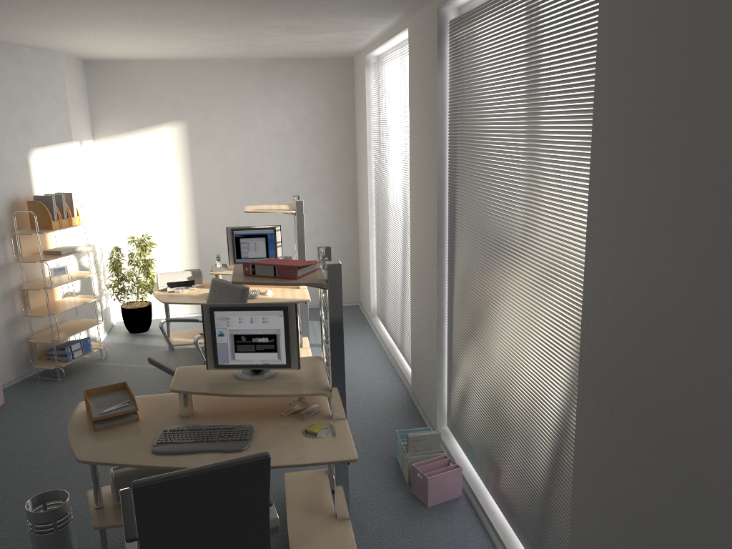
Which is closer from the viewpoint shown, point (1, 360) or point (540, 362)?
point (540, 362)

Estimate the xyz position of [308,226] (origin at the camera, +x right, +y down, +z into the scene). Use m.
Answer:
(-0.70, -0.59, 7.77)

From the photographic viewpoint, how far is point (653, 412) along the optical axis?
1.96 meters

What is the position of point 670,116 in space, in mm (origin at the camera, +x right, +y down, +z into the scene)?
(859, -445, 1790)

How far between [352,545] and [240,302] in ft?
7.09

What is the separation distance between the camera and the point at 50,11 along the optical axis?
162 inches

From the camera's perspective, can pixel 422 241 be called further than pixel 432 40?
Yes

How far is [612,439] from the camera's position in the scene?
220cm

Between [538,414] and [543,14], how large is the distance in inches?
70.4

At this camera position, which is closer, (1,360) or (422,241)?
(422,241)

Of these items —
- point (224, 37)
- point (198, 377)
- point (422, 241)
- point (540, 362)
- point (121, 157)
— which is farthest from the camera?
point (121, 157)

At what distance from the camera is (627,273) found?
80.6 inches

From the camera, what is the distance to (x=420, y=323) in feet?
16.1

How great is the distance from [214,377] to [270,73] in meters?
4.77

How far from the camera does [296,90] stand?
7390 mm

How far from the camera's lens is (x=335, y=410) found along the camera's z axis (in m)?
3.30

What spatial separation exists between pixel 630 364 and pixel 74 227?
19.3 ft

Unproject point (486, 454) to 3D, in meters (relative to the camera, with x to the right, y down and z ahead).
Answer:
(0.72, 1.07, 3.77)

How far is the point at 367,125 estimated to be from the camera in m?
6.82

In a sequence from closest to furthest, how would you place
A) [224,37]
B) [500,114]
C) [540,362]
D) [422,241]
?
[540,362] → [500,114] → [422,241] → [224,37]

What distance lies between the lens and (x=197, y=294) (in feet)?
19.3

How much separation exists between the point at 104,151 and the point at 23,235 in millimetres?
1767

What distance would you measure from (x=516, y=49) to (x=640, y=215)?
134 cm
